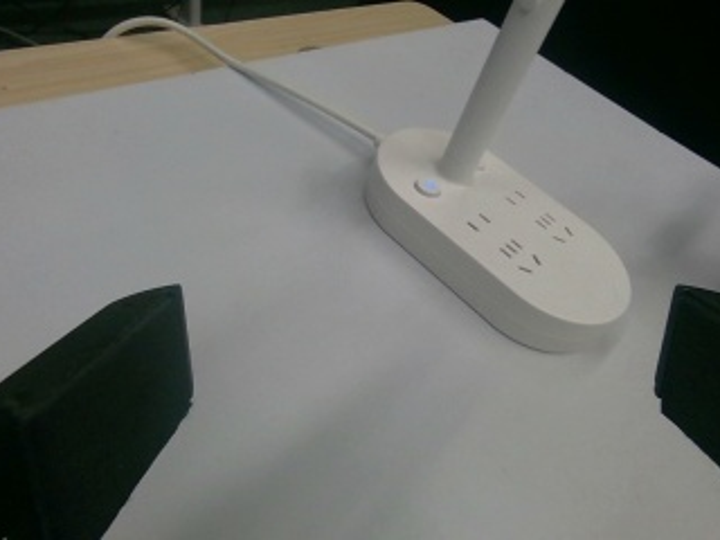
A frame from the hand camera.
Estimate the camera's range to the small lit button near x=424, y=187. (Unit: mm) Leave out the unit.
Answer: 288
What's the extra depth of the spot at pixel x=115, y=32 beyond the spot at pixel x=118, y=466 in mm? Leave out the unit.
Answer: 346
Report the depth value at the spot at pixel x=266, y=403. (Unit: mm) Leave out the unit.
Answer: 216
Going by depth from the camera, is the spot at pixel x=685, y=379 the nearer one relative to the spot at pixel x=298, y=248?
Answer: yes
Could you estimate how far the spot at pixel x=354, y=59 is from the camera in mm? Leave out the unit.
Answer: 445
